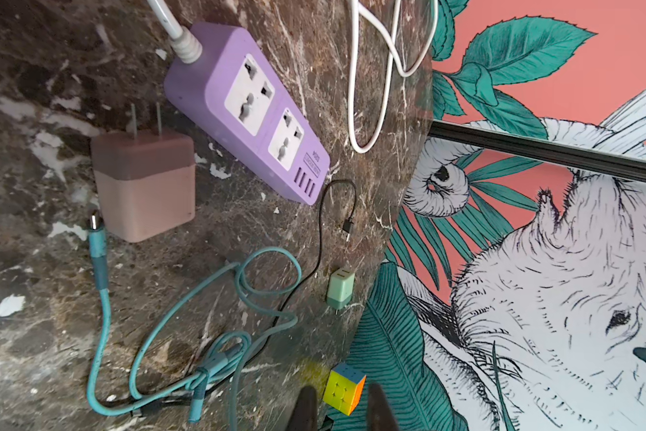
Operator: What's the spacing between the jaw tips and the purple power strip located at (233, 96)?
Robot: Roughly 15.7 cm
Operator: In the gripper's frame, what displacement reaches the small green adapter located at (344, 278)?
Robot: Right by 0.6 cm; down by 20.7 cm; forward by 33.1 cm
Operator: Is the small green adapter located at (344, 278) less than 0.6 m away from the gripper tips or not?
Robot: Yes
